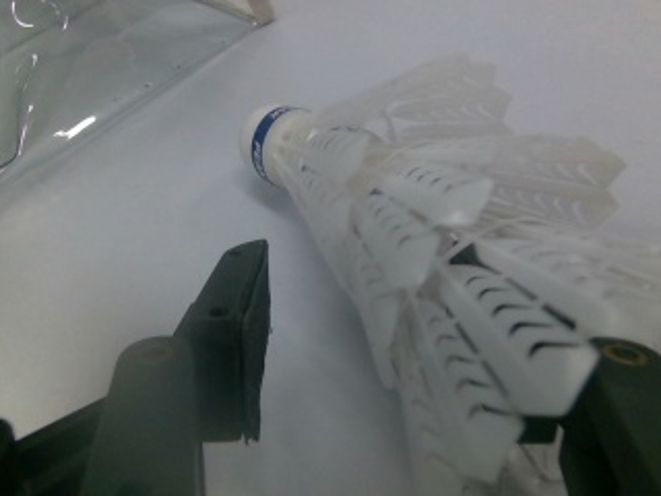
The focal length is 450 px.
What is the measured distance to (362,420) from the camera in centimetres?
10.6

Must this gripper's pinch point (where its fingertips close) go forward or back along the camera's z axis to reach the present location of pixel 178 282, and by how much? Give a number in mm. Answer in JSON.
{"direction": "forward", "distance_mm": 24}

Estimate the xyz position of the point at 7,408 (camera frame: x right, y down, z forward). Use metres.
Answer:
(-0.088, 0.043, 0.119)

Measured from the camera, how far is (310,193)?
103 mm

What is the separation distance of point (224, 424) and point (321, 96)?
0.14 m

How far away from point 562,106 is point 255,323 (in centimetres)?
14.2

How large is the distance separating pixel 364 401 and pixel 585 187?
87 millimetres

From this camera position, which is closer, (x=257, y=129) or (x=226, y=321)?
(x=226, y=321)

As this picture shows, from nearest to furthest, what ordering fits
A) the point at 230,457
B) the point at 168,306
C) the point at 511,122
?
1. the point at 230,457
2. the point at 168,306
3. the point at 511,122

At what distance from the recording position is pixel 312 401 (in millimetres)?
110

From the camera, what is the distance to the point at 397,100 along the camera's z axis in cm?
17.5

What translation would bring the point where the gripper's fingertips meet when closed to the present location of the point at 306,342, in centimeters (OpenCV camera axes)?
(-1.2, 1.9, 0.7)

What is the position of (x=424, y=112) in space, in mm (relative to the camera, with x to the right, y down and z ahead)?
(35, -51, 168)

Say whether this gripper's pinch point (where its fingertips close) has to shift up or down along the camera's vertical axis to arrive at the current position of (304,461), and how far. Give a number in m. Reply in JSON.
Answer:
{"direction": "down", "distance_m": 0.043}

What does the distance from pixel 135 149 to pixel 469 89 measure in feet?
0.44

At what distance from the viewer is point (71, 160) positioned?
0.585 feet

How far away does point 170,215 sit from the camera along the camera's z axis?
0.503 feet

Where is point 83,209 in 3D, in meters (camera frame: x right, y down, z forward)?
(-0.090, -0.014, 0.161)

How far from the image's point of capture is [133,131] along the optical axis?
0.18 m

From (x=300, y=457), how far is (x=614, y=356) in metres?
0.07

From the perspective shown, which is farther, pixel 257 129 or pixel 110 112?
pixel 110 112

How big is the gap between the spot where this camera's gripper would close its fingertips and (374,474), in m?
0.05

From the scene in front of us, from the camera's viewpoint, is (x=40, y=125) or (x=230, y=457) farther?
(x=40, y=125)

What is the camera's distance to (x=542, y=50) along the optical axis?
7.22 inches

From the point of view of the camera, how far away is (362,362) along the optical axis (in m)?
0.12

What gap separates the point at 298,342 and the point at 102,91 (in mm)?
162

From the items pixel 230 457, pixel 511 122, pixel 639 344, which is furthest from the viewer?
pixel 511 122
